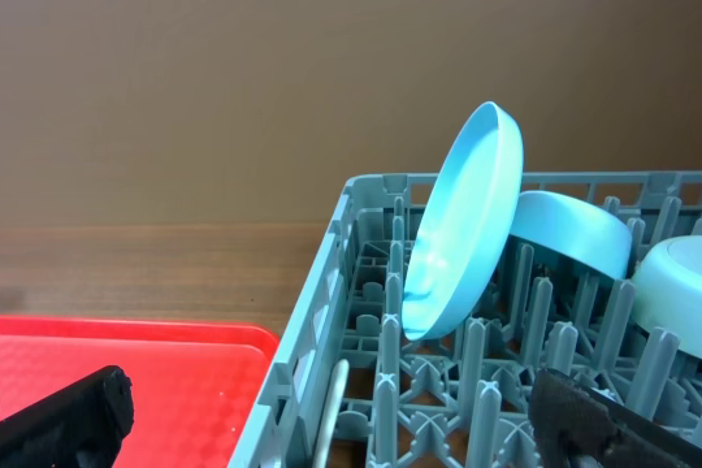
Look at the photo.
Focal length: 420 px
Project the fingertip-to-light blue plate at (x=456, y=281) vector onto the approach axis: how long is it?
Answer: approximately 0.141 metres
Is the gripper more to the left than the light blue plate at (x=456, y=281) is? Yes or no?
Answer: yes
